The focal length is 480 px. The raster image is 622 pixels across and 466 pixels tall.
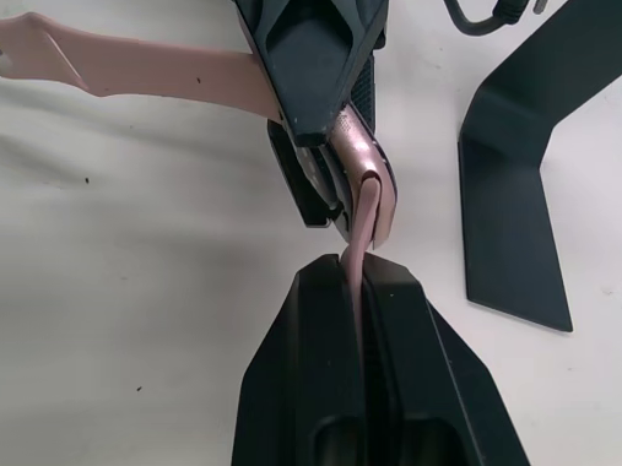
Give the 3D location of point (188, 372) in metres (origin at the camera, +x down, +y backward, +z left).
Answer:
(0.040, -0.138, 0.035)

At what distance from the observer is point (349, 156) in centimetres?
8.5

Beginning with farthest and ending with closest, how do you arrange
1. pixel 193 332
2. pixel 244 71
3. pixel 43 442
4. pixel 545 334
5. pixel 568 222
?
pixel 568 222
pixel 545 334
pixel 193 332
pixel 43 442
pixel 244 71

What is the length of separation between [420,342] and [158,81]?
7.7cm

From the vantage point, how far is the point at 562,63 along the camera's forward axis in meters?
0.223

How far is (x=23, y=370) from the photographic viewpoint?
4.76 inches

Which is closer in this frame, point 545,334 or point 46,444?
point 46,444

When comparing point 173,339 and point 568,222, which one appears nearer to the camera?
point 173,339

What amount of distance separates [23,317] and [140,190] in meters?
0.052

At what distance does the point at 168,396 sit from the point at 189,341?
1.6 cm

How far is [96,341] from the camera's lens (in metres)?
0.131

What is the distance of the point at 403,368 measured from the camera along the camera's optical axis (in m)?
0.064

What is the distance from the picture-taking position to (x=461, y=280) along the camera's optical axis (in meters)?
0.205

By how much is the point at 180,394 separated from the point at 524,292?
6.04 inches

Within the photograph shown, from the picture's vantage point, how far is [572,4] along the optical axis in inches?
7.82

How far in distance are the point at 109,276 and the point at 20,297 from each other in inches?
0.93

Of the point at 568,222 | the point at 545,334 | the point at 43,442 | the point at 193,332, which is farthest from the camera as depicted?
the point at 568,222

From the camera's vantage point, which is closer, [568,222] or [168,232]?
[168,232]

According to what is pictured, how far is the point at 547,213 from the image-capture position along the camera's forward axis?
0.821 ft

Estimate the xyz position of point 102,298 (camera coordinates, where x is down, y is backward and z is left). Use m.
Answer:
(0.019, -0.137, 0.060)

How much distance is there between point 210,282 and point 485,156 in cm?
16.3

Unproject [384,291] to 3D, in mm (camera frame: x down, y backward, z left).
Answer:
(9, -77, -12)

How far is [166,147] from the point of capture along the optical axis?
0.168 m
